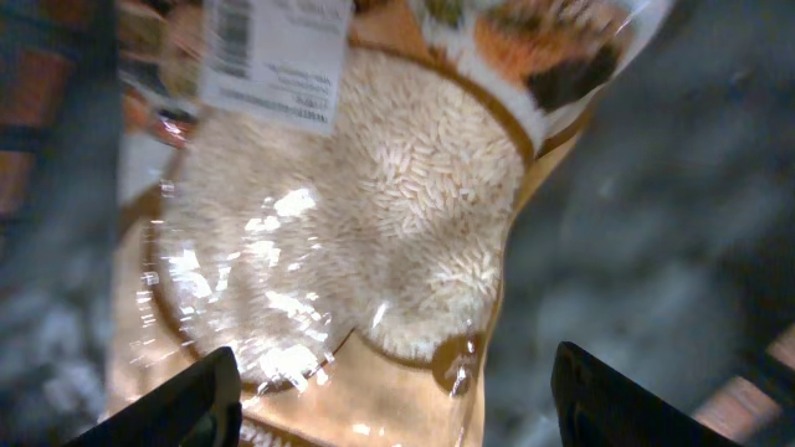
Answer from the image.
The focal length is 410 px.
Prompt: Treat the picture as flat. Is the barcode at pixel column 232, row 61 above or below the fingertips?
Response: above

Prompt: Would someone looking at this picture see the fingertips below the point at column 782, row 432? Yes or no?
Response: no

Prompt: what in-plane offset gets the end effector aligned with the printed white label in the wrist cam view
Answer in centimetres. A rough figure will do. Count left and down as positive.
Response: 4, -6

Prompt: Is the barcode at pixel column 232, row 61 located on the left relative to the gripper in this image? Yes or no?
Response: yes

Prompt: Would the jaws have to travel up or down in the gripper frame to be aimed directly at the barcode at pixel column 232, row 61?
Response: up

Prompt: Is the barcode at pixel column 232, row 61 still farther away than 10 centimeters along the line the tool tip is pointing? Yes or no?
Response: no

